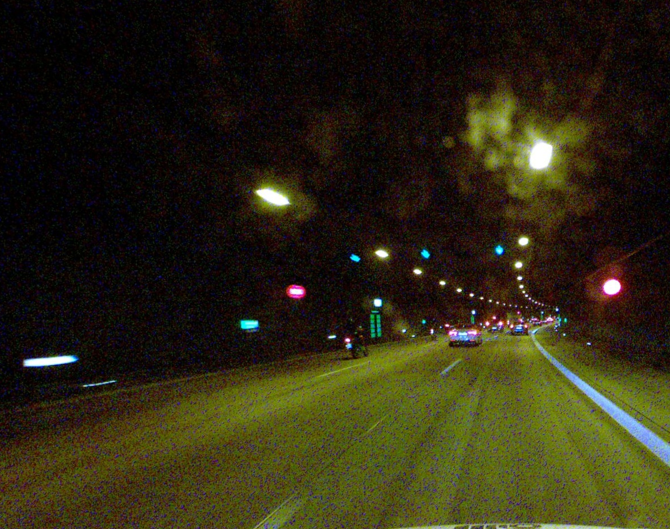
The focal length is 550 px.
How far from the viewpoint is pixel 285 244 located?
26137mm

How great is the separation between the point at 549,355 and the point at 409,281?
80.3 ft

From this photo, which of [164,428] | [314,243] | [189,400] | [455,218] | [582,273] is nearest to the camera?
[164,428]

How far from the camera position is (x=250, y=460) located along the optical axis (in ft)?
20.9

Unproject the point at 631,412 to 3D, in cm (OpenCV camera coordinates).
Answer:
(462, 228, 765)

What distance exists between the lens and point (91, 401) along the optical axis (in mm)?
12231

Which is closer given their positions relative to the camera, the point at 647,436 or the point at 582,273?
the point at 647,436

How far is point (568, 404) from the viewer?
8.66 metres

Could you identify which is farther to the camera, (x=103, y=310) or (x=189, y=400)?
(x=103, y=310)

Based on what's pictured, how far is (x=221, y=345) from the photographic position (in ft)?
72.7

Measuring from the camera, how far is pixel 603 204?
16.6m

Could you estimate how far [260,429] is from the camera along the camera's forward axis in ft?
26.7

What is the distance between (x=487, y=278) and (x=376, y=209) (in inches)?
1018

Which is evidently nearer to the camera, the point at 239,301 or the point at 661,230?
the point at 661,230

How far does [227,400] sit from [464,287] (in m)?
45.1

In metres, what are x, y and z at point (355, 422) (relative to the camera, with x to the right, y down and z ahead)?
(0.32, 2.33, 8.29)

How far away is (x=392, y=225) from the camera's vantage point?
74.8 ft

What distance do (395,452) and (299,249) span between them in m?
20.9

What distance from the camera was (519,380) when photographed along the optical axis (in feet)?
42.0

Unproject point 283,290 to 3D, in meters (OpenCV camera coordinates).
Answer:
(-2.25, 1.25, 27.88)

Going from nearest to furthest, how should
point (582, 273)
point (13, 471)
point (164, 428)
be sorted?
1. point (13, 471)
2. point (164, 428)
3. point (582, 273)

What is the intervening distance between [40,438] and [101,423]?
1.06 m

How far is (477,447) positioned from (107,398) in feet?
29.6
